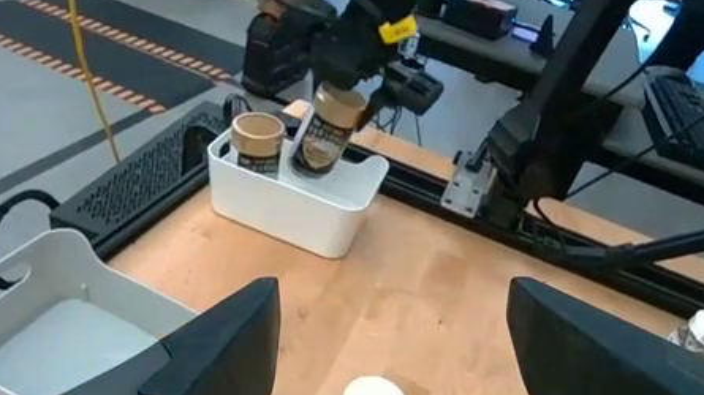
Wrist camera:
Find which of the point at (135, 56) and the point at (264, 237) lies farther from the camera. Answer in a sentence.
The farther one is the point at (135, 56).
Tell me how far it is between the point at (135, 56) and the point at (271, 62). I need it in m. Tell me briefly.
Roughly 0.815 metres in a straight line.
From where this photo was taken, how far away is the point at (676, 356)? I need it in m. Answer in a sentence.
It's 0.070 metres away.
i need the depth for the point at (271, 62)
I need it in m. Answer in a sentence.
It's 2.628 metres away.
Guess how far the point at (302, 343) is from the lens. I need it in m. Answer in a sentence.
I'd say 0.492 metres.
From this vantage point, how far off is the point at (456, 370)? I need it in m. Answer in a sentence.
I'd say 0.507 metres.
From where this photo was taken, how far away is the point at (385, 252)? I need it in m. Tell me briefly.
0.633 metres.
